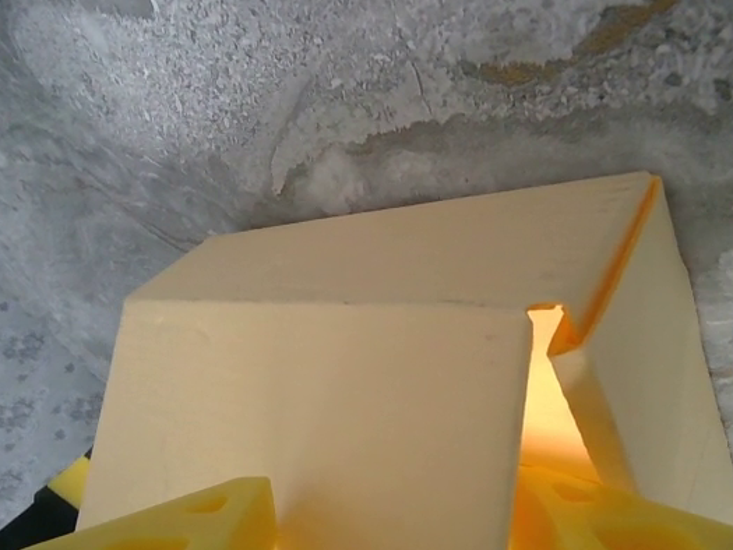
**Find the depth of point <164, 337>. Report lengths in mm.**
144mm, roughly.

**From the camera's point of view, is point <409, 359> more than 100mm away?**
no

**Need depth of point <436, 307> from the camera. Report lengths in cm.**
8.2cm.

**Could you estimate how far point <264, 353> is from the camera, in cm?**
The camera is 11.1cm from point <264, 353>.

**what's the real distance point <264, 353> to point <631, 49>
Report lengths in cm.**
approx 8.4cm

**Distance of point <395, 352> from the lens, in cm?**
8.6cm or so.

